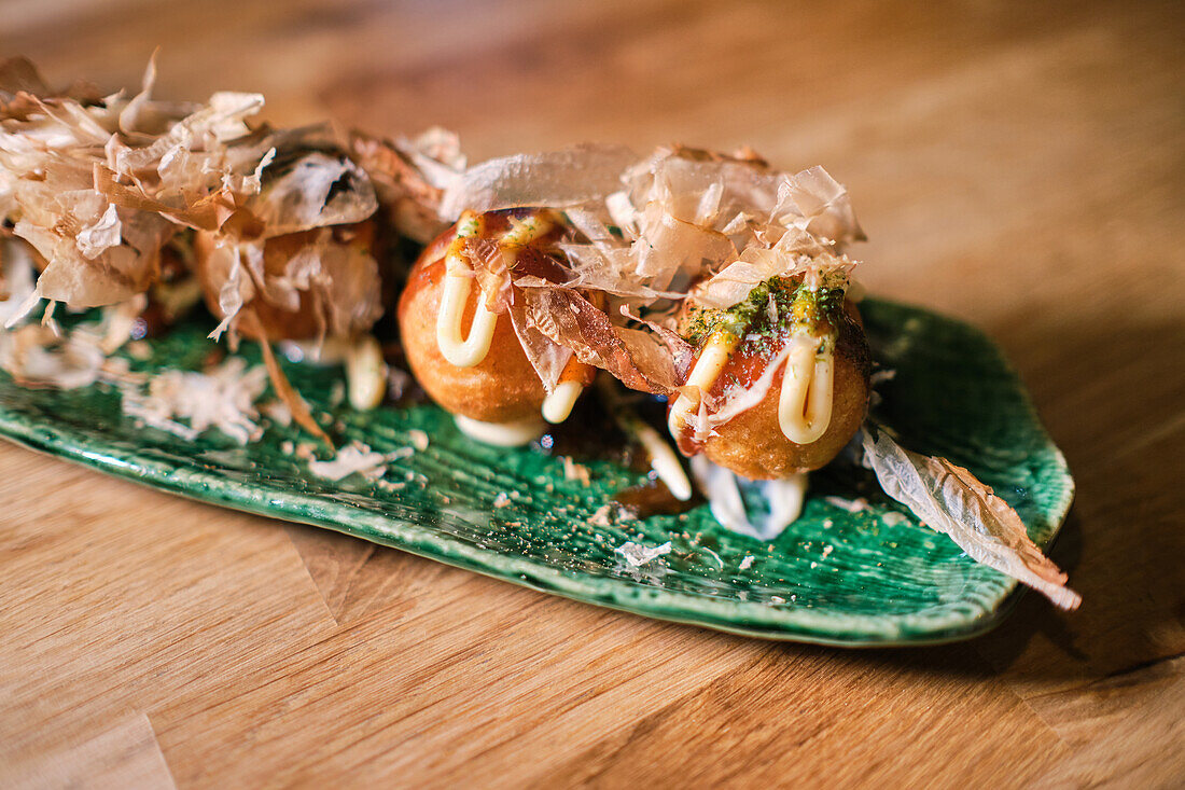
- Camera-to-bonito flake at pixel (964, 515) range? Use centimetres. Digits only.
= 23.9
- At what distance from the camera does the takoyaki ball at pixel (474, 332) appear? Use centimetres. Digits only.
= 24.9
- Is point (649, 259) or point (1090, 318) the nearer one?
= point (649, 259)
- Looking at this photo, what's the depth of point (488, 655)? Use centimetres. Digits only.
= 23.5
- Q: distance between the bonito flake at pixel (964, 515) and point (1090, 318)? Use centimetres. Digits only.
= 10.9
